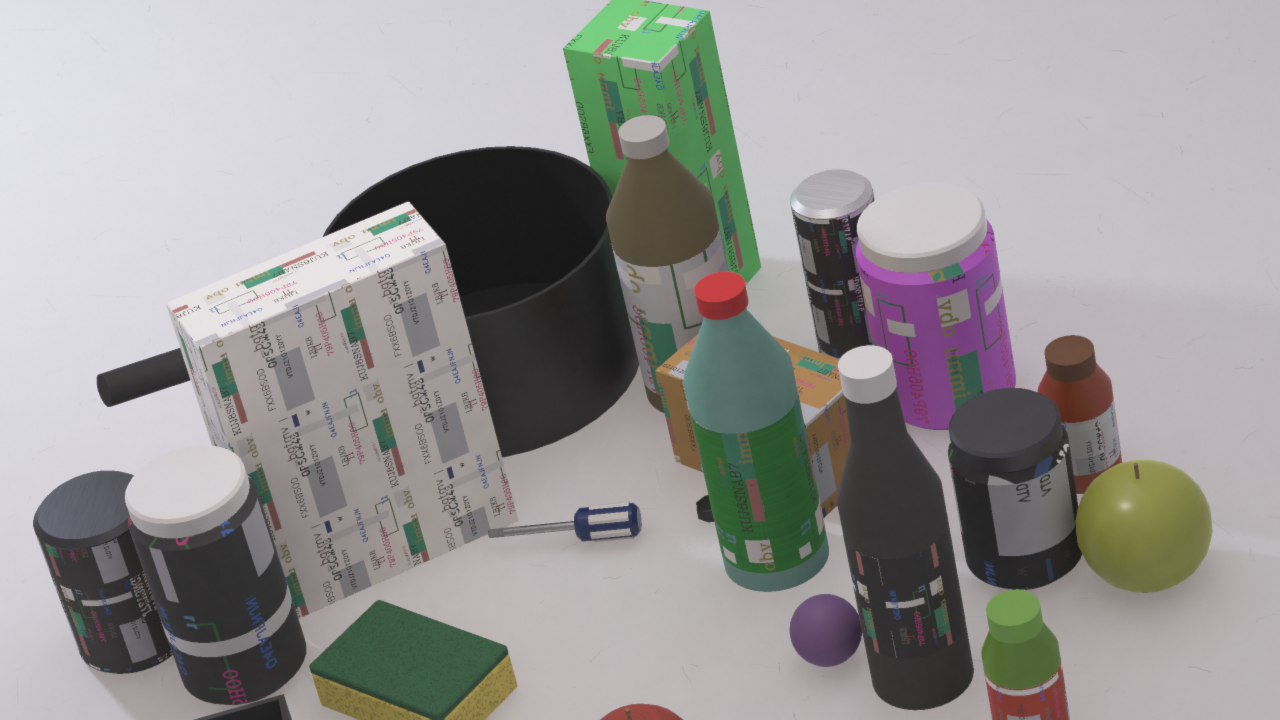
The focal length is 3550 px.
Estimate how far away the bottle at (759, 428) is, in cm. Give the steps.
Real size ≈ 6.4 cm
Endpoints: (697, 442), (803, 419)
Size in the image = √((803 - 697)² + (442 - 419)²) = 108 px
Depth = focal length · real size / size in the image = 3550 · 6.4 / 108 = 210.4 cm
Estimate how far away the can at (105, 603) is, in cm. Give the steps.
Real size ≈ 12.6 cm
Endpoints: (78, 476), (120, 673)
Size in the image = √((120 - 78)² + (673 - 476)²) = 201 px
Depth = focal length · real size / size in the image = 3550 · 12.6 / 201 = 222.5 cm
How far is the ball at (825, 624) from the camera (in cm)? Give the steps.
Real size ≈ 4.2 cm
Endpoints: (825, 594), (825, 666)
Size in the image = 666 - 594 = 72 px
Depth = focal length · real size / size in the image = 3550 · 4.2 / 72 = 207.1 cm
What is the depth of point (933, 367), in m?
2.217
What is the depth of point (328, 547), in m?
2.204
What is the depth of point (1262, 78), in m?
2.508
